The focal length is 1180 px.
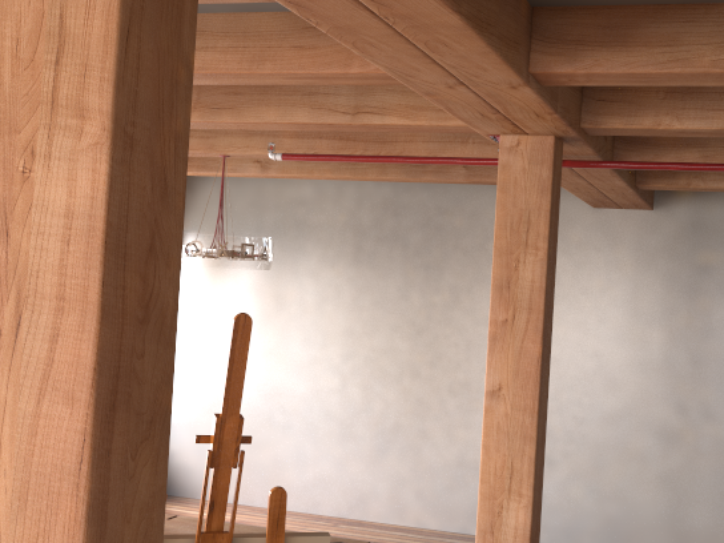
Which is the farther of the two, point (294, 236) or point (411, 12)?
point (294, 236)

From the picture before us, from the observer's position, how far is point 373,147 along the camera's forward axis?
8.03m

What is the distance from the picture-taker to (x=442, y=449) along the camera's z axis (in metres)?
11.1

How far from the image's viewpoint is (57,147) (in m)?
2.01

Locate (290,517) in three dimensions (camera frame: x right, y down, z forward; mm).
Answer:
(-682, 2348, 11269)

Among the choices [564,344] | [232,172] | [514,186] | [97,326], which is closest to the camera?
[97,326]

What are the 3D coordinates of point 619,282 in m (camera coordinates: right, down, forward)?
(2.32, 0.10, 10.63)

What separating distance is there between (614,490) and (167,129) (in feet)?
29.8

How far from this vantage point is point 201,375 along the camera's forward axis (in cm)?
1191

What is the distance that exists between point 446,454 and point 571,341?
1588 millimetres

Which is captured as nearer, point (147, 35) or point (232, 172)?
point (147, 35)

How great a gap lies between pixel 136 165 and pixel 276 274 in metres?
9.64

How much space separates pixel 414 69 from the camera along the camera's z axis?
15.1 feet

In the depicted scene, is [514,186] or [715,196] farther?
[715,196]

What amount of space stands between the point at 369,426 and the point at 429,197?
2.27m

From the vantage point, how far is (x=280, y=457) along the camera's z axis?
1162 centimetres

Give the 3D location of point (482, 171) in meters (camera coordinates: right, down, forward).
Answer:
(0.95, -0.79, 9.29)

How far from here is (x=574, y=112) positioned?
593 centimetres

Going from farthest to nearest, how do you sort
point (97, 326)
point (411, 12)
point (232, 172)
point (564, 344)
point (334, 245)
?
point (334, 245), point (564, 344), point (232, 172), point (411, 12), point (97, 326)

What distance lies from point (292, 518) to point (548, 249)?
5.84 metres

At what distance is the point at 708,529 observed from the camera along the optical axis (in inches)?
406

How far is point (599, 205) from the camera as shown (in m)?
10.4

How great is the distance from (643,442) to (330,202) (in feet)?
12.2
